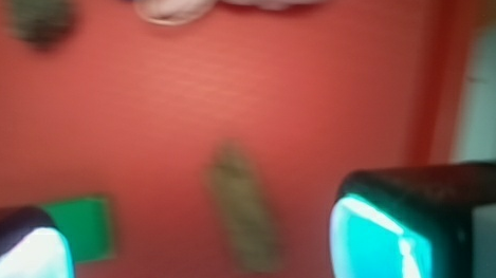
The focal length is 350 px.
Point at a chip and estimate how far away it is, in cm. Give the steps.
Location: (246, 206)
Edges: (221, 148), (267, 272)
Apparent span = √((267 − 221)² + (272 − 148)²) = 132 px
Physical span ≈ 6.5 cm
Distance from the camera = focal length × physical span / apparent span = 350 × 6.5 / 132 = 17.2 cm
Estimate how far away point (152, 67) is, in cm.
18.4
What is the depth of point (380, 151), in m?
0.182
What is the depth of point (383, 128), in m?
0.183
